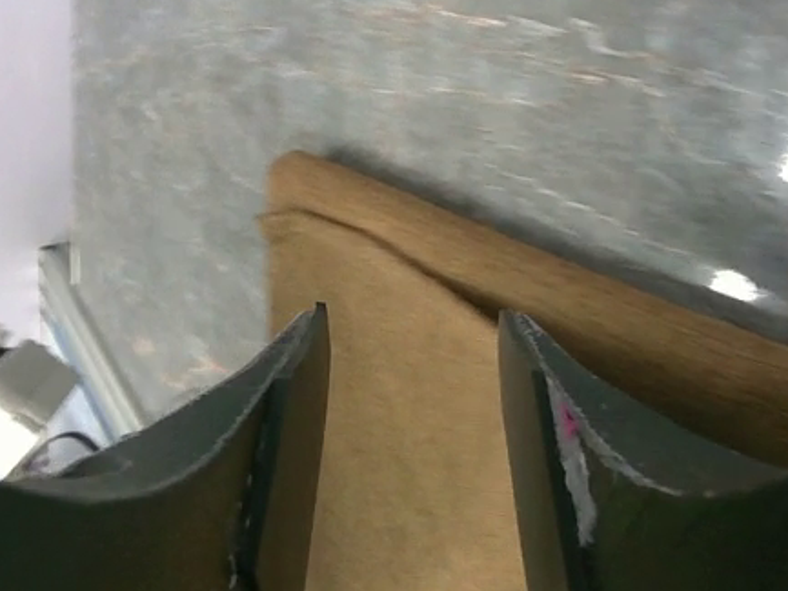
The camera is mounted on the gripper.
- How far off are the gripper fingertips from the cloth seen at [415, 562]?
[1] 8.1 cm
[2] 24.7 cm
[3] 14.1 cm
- 3
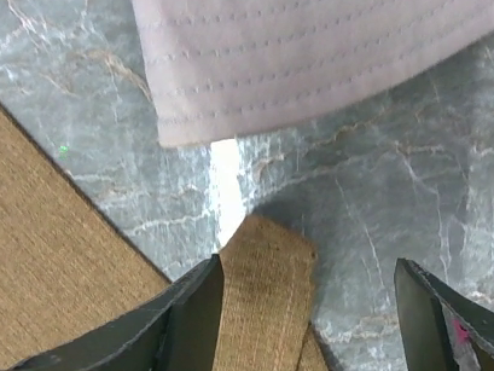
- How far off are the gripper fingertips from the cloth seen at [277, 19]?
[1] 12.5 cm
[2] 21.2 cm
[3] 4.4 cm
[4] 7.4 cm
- 4
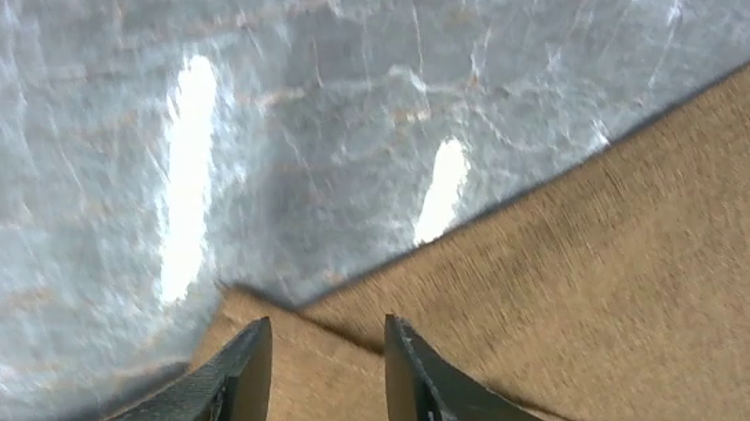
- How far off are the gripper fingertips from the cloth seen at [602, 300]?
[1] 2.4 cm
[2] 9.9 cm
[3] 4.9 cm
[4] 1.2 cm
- 2
